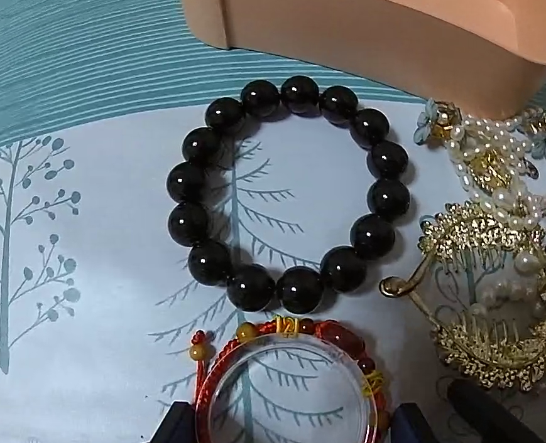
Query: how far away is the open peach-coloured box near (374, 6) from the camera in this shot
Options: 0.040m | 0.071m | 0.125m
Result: 0.125m
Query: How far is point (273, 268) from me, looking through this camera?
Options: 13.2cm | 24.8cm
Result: 13.2cm
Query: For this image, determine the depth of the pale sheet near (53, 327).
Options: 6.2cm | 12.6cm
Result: 12.6cm
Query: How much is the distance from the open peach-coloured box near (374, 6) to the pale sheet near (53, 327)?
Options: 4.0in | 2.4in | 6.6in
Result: 6.6in
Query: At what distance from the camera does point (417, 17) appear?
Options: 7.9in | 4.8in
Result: 4.8in
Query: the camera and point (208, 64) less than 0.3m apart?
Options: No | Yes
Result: Yes
